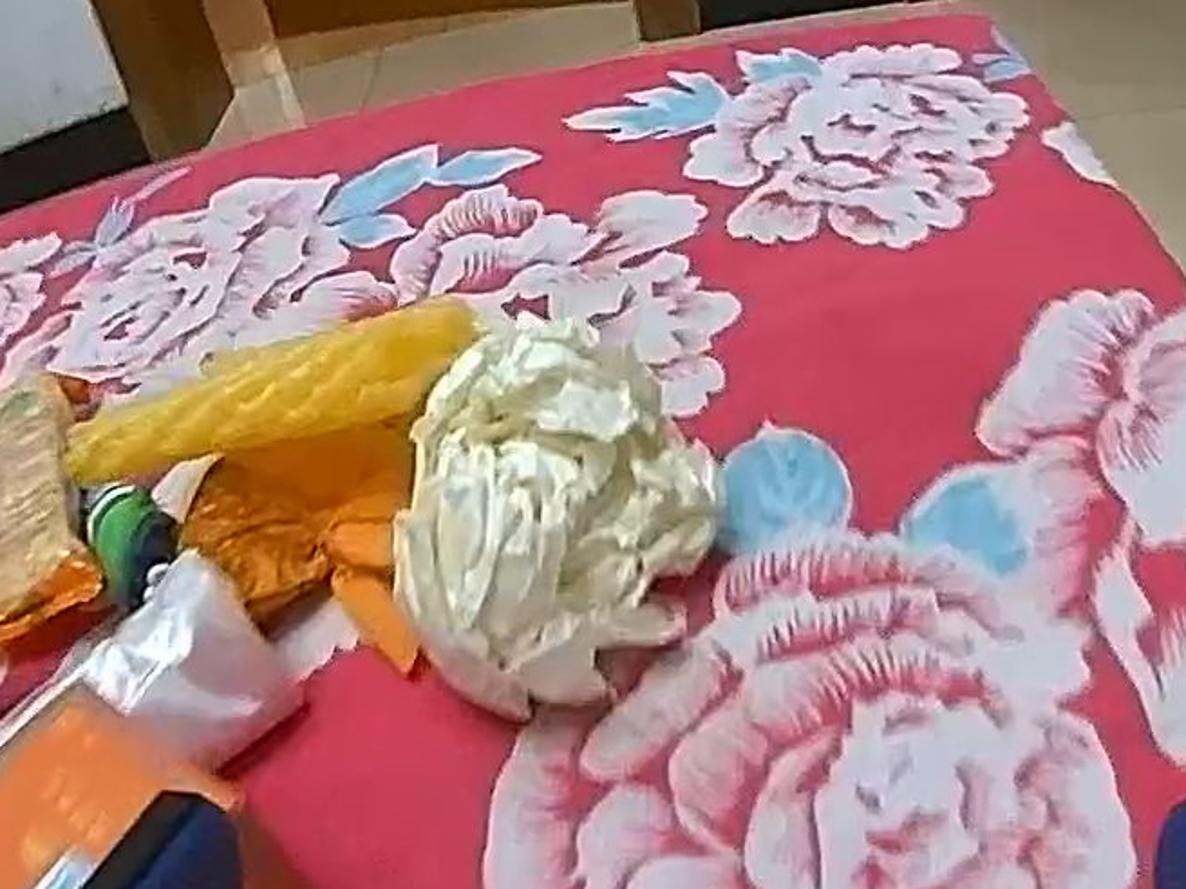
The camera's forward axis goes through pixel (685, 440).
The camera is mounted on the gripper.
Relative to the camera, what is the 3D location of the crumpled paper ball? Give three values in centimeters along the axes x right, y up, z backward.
[-2.5, -0.8, -18.7]
